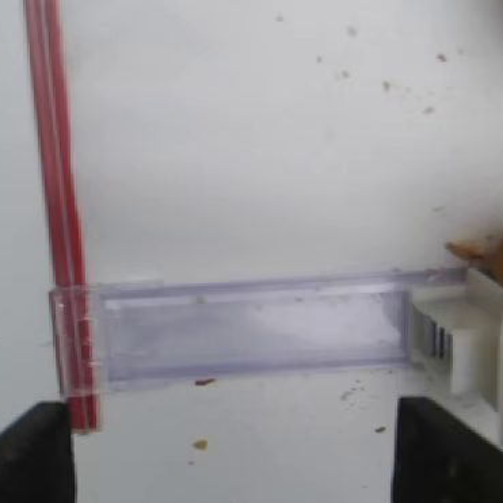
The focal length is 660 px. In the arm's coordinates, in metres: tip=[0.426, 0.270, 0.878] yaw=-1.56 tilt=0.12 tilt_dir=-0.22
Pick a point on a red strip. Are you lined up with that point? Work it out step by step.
Red strip: pixel (68, 240)
Spot straight below the gripper: (221, 290)
Offset right in the image ≈ -0.051 m
Offset up in the image ≈ 0.019 m
Image right, in the arm's axes = (cos(yaw), sin(yaw)) = (cos(-1.56), sin(-1.56)) = (0.011, -1.000)
Image up, in the arm's axes = (-sin(yaw), cos(yaw)) = (1.000, 0.011)
Move = offset right × image right + offset up × image up = -0.051 × (0.011, -1.000) + 0.019 × (1.000, 0.011) = (0.018, 0.051) m
Goal = tip + move = (0.426, 0.270) + (0.018, 0.051) = (0.444, 0.321) m
Distance to move = √(0.018² + 0.051²) = 0.054 m
Lined up (within 0.02 m)? 0.054 ≥ 0.02, so no
